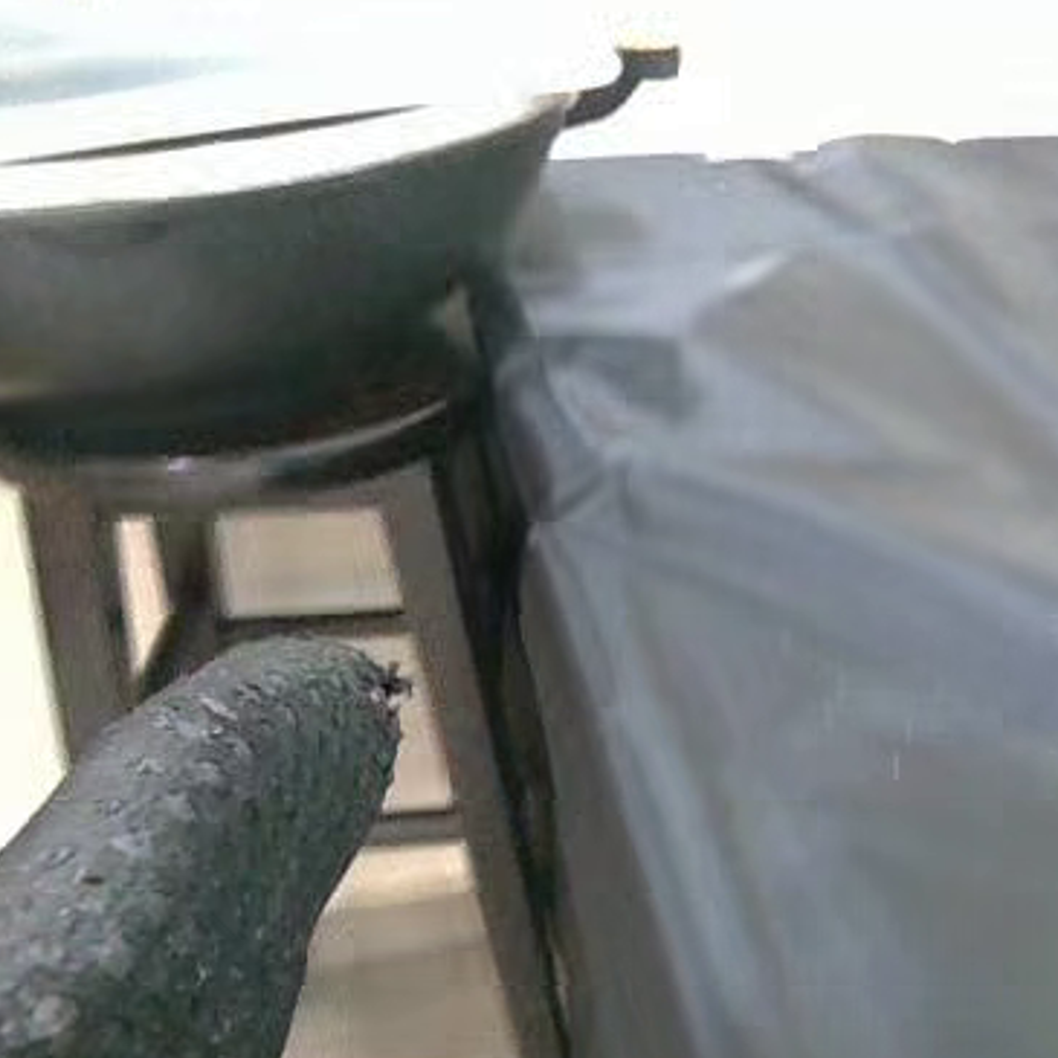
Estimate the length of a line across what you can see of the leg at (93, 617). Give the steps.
Physical size ~ 3.7 cm
Edge pixels: (41, 626), (124, 613)
Size in pixels = sqrt((124 - 41)**2 + (626 - 613)**2) = 84 px
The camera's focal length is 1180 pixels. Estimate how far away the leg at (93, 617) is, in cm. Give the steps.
Distance from the camera = focal length * physical size / size in pixels = 1180 * 3.7 / 84 = 52.0 cm
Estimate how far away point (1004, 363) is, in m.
0.424
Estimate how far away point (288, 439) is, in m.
0.454
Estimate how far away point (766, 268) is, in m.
0.512
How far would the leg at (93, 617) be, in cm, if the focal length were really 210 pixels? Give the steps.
Distance from the camera = focal length * physical size / size in pixels = 210 * 3.7 / 84 = 9.2 cm
